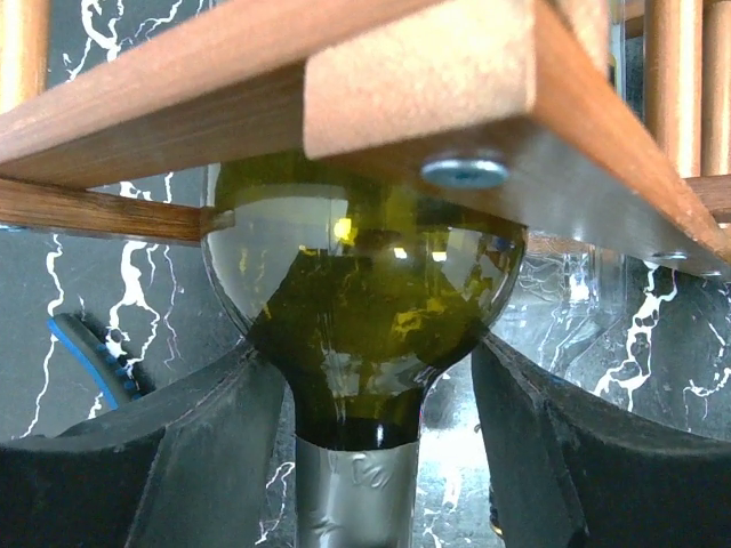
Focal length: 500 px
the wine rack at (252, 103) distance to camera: 5.1cm.
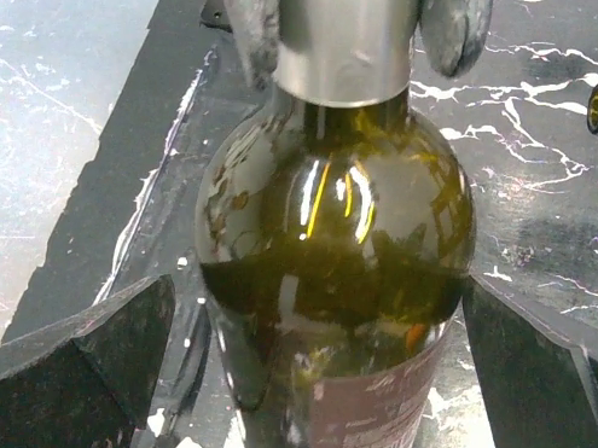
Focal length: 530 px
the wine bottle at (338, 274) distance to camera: 10.6cm.
